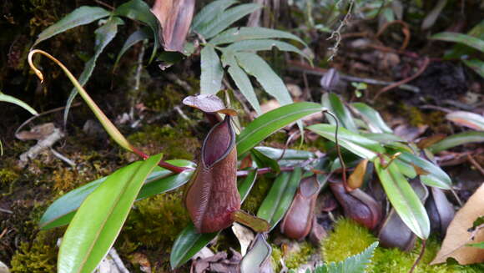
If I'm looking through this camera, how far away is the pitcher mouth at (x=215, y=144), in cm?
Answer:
33.1
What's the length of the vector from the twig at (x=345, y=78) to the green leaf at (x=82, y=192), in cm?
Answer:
39.1
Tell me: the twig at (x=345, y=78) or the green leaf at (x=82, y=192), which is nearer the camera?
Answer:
green leaf
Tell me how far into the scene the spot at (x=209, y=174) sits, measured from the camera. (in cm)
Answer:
33.4
